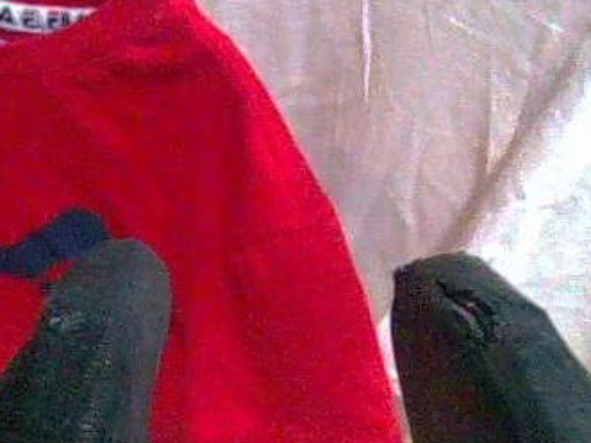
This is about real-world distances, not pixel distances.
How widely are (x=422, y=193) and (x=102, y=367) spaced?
34.8cm

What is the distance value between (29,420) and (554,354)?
50 millimetres

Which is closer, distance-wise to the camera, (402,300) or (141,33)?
(402,300)

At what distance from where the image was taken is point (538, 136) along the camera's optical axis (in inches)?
14.07

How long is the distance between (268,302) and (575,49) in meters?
0.18

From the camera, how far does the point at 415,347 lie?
91 mm

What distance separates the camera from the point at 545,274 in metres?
0.38

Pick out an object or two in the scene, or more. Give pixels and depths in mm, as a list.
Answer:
- red T-shirt (88, 152): 296 mm

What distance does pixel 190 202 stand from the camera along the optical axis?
0.29 metres

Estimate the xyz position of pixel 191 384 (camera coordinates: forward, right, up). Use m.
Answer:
(0.332, -0.048, -0.076)

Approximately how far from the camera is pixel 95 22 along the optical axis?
0.26 meters

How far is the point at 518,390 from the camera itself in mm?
70

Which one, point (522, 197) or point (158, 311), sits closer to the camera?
point (158, 311)

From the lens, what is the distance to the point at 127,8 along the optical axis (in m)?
0.25

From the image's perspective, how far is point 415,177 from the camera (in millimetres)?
404

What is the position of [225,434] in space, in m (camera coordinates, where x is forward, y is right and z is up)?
(0.339, -0.033, -0.100)

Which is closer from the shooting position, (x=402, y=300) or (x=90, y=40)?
(x=402, y=300)

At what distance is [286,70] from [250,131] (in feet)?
0.56
